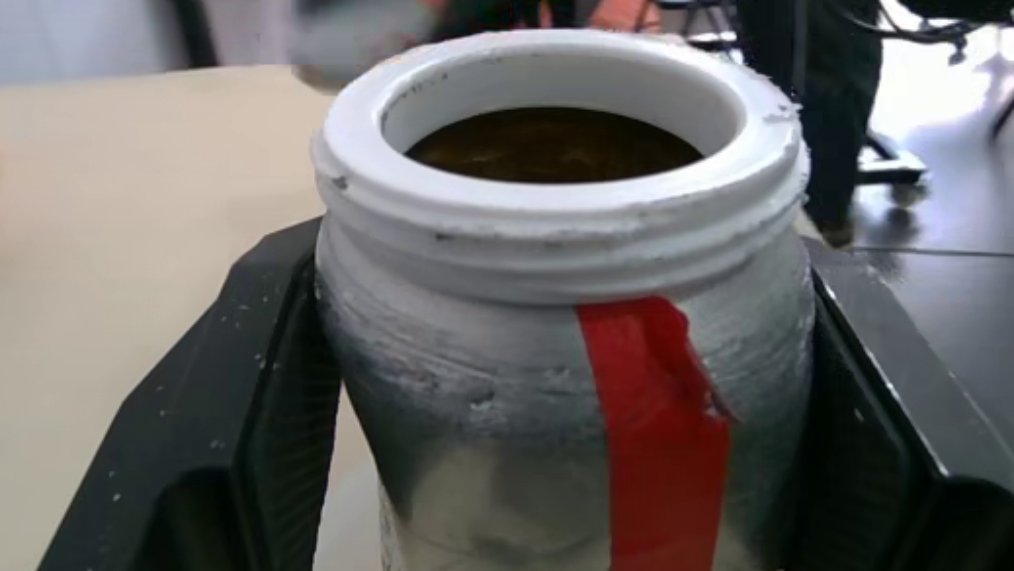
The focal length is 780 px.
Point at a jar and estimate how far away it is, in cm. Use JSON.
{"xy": [577, 356], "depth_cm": 5.9}
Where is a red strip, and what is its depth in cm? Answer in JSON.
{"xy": [667, 425], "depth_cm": 6.0}
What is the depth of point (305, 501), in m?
0.07
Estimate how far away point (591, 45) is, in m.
0.08
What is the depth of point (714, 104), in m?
0.07
